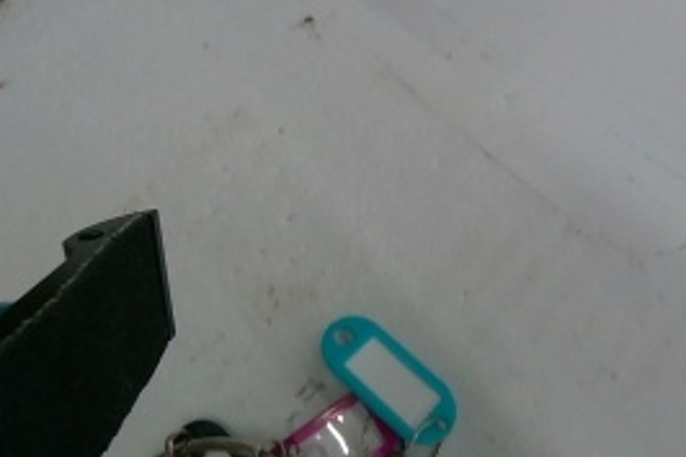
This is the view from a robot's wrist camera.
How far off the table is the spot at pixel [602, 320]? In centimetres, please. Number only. 0.0
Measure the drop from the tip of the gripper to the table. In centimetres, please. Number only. 7.6
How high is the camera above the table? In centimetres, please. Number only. 18.3
